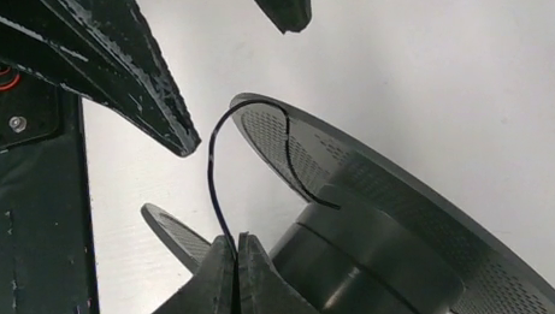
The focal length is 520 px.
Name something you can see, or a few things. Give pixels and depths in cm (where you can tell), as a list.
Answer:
- cable (211, 184)
- black spool (405, 253): 20.2 cm

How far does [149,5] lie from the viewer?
1.458 ft

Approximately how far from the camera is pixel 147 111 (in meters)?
0.16

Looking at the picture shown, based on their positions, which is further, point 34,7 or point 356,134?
point 356,134

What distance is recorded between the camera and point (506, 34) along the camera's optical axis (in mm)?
384

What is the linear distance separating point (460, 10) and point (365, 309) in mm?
273

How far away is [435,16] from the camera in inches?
15.66

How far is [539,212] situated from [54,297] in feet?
1.14

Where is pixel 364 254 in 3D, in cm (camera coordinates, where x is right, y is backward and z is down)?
(3.3, -20.5, 3.8)

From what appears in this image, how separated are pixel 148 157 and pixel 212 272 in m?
0.30

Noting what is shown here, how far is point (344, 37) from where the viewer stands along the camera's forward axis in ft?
1.32

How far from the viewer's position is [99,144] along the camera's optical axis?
16.15 inches

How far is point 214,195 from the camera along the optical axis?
377 mm

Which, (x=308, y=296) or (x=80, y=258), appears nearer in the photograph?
(x=308, y=296)

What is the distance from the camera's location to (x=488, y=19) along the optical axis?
0.39 m

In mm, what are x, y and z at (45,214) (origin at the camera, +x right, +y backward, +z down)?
(-188, -397, 46)

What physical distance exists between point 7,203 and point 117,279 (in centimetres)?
11.9

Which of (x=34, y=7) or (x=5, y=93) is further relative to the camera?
(x=5, y=93)
